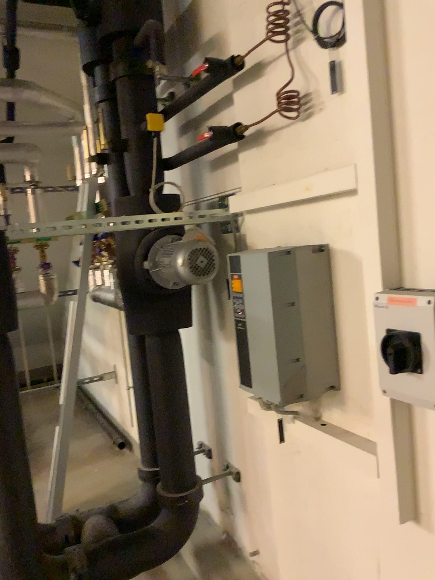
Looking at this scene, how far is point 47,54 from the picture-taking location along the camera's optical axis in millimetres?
3035

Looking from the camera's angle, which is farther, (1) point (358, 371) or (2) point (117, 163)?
(2) point (117, 163)

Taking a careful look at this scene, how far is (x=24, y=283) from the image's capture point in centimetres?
343

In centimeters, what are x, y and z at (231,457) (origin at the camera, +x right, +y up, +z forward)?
(7, -80, 222)

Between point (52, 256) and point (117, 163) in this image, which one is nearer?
point (117, 163)

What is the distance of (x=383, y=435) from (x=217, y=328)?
1071mm

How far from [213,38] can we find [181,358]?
1.35 m

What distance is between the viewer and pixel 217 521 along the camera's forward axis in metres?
2.40

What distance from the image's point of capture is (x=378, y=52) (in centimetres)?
106

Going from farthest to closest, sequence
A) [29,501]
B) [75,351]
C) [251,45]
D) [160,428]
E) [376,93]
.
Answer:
[75,351] → [160,428] → [29,501] → [251,45] → [376,93]

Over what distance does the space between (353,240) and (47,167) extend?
3.10 meters

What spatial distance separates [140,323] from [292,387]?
795 millimetres

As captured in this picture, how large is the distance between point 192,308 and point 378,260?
1308 mm

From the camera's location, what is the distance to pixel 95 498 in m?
2.66

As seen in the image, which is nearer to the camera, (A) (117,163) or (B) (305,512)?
(B) (305,512)

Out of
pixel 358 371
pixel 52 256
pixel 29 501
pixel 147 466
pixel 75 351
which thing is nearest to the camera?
pixel 358 371

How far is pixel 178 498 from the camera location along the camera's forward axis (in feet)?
6.66

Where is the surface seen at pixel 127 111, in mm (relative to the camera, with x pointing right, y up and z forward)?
(-358, 690, 1923)

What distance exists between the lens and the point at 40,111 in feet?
9.59

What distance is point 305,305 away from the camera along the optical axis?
50.4 inches

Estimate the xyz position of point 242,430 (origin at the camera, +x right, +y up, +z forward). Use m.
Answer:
(0.11, -0.63, 2.07)

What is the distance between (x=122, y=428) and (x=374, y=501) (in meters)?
2.89

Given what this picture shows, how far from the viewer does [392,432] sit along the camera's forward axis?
3.79ft
